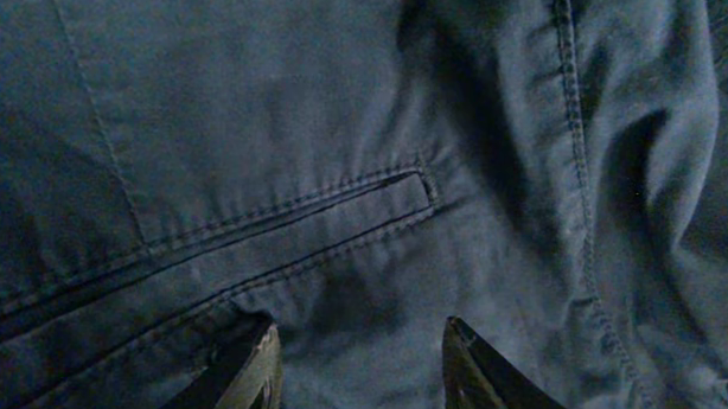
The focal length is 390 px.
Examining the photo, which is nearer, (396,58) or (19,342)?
(19,342)

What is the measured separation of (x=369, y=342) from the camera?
11.5cm

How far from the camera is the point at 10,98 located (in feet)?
0.26

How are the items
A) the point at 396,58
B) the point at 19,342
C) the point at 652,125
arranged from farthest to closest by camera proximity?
the point at 652,125
the point at 396,58
the point at 19,342

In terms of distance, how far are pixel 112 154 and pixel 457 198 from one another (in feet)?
0.33

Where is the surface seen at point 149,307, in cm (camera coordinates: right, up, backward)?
(-5.0, -2.4, -8.9)

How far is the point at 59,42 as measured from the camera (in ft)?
0.27

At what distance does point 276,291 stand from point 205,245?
0.85 inches

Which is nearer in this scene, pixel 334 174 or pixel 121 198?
pixel 121 198

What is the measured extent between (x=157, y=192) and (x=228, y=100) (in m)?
0.03

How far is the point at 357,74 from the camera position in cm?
11.1

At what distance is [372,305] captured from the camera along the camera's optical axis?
116 millimetres

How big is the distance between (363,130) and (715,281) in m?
0.19

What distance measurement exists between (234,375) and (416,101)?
0.298 ft

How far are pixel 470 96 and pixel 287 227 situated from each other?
76mm

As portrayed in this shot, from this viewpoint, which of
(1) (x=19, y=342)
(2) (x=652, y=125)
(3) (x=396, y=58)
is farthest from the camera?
(2) (x=652, y=125)

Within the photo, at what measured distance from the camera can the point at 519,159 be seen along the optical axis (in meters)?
0.14

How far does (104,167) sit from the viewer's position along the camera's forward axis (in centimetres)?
8.7

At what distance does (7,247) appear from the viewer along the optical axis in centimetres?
7.9

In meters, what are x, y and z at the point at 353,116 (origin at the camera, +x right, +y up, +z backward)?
(-0.003, 0.025, -0.110)

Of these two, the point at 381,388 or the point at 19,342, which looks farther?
the point at 381,388

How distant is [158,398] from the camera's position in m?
0.09

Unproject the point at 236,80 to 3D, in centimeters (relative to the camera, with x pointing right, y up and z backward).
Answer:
(-3.2, 3.2, -9.7)
